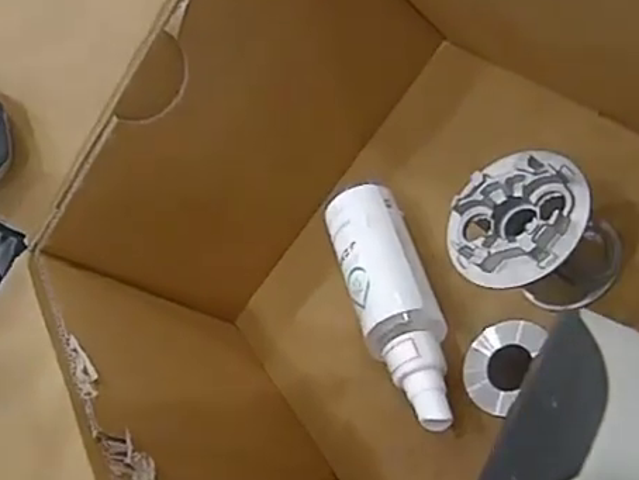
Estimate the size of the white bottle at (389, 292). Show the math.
Physical size ≈ 13.1 cm
Endpoints: (348, 189), (445, 429)
Size in the image = √((445 − 348)² + (429 − 189)²) = 259 px
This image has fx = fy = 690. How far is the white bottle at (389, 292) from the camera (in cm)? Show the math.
Depth = focal length × physical size / size in the image = 690 × 13.1 / 259 = 34.9 cm
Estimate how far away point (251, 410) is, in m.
0.365
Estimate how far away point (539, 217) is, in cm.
26.2
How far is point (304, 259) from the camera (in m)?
0.430
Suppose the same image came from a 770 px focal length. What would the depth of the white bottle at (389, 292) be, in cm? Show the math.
Depth = focal length × physical size / size in the image = 770 × 13.1 / 259 = 38.9 cm
